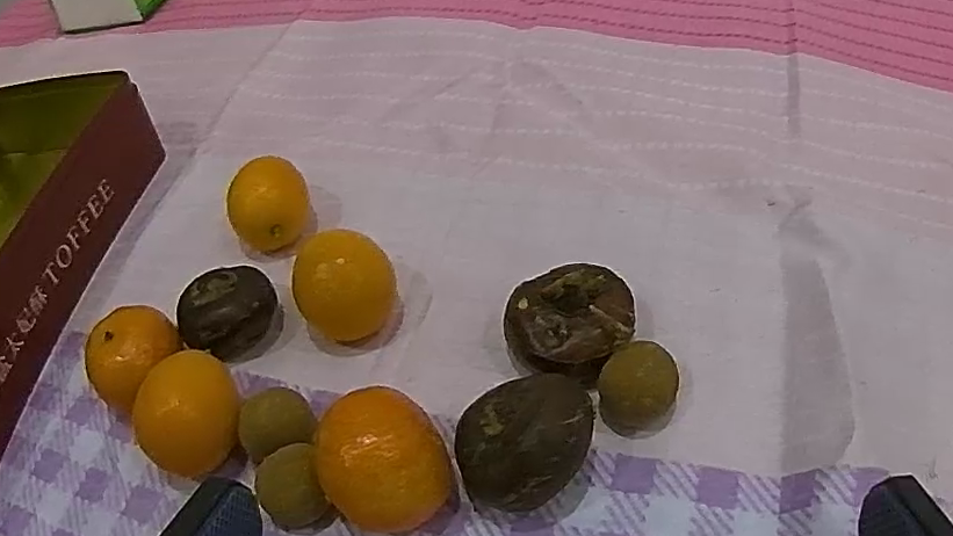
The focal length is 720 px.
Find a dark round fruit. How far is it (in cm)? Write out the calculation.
Position in the image: (522, 439)
Endpoints: (456, 461), (593, 427)
Size in pixels = √((593 − 456)² + (461 − 427)²) = 141 px
Real size ≈ 3.9 cm
Distance from the camera = focal length × real size / size in pixels = 720 × 3.9 / 141 = 19.9 cm
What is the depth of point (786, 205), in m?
0.281
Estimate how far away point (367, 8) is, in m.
0.418
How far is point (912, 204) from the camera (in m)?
0.282
